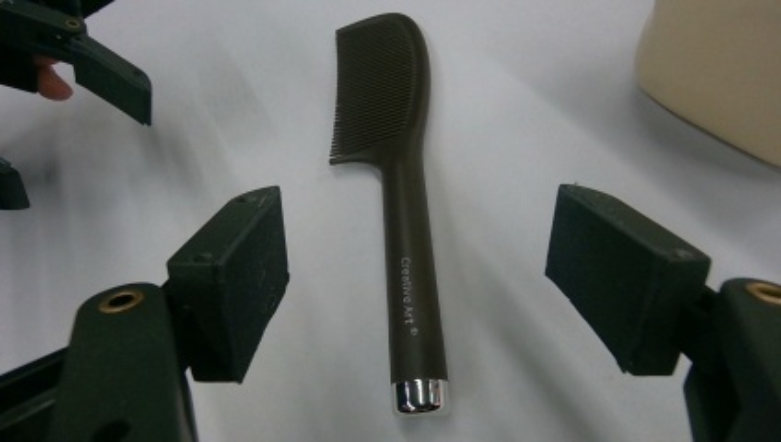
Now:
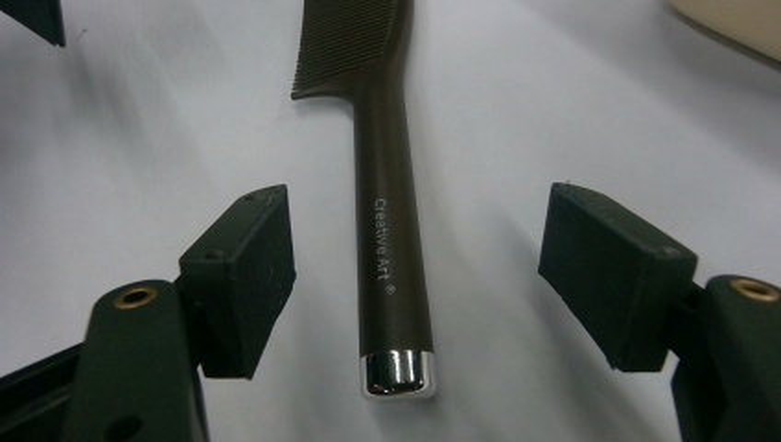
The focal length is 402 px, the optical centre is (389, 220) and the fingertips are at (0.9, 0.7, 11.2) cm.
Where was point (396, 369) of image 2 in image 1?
[420, 393]
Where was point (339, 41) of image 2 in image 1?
[368, 114]
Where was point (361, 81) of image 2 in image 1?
[388, 152]
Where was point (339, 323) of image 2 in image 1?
[373, 354]
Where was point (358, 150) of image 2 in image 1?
[386, 212]
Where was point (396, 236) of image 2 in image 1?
[419, 288]
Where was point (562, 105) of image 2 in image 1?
[553, 172]
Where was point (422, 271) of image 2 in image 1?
[439, 315]
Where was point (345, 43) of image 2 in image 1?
[373, 116]
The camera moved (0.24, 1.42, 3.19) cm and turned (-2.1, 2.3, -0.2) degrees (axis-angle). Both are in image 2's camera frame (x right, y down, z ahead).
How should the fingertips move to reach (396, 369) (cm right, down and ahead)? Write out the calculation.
In image 1: (420, 393)
Lens distortion: small
Corrected for the turn = (420, 393) rotated by (2.1, -2.3, 0.2) degrees = (403, 376)
Parallax in x = 403 - 396 = 7 px, too small to triangulate
Depth by eye ≈ 9.3 cm
Right of the camera = (x - centre x) × depth / focal length = (396 - 389) × 9.3 / 402 = 0.2 cm
Down from the camera = (y - centre y) × depth / focal length = (369 - 220) × 9.3 / 402 = 3.4 cm
From the fingertips = (right, down, depth) - fingertips = (0.2, 3.4, 9.3) - (0.9, 0.7, 11.2) = (-0.7, 2.7, -1.9) cm
Would closing now pinch that exact spot? no
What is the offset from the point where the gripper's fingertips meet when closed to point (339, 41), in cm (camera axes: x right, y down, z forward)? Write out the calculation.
In image 1: (368, 114)
Lens distortion: small
Corrected for the turn = (368, 114) rotated by (2.1, -2.3, 0.2) degrees = (352, 98)
Parallax in y = 98 - 41 = 57 px
Pixels from centre = 98 - 220 = -122 px
Depth = (focal length × move down - pixels from centre × move ahead) / parallax = (402 × 1.42 - (-122) × 3.19) / 57 = (570.84 - (-389.18)) / 57 = 960.02 / 57 = 16.8 cm
Right of the camera = (x - centre x) × depth / focal length = (339 - 389) × 16.8 / 402 = -2.1 cm
Down from the camera = (y - centre y) × depth / focal length = (41 - 220) × 16.8 / 402 = -7.5 cm
From the fingertips = (right, down, depth) - fingertips = (-2.1, -7.5, 16.8) - (0.9, 0.7, 11.2) = (-3.0, -8.2, 5.6) cm
Would closing now pinch that exact spot? no
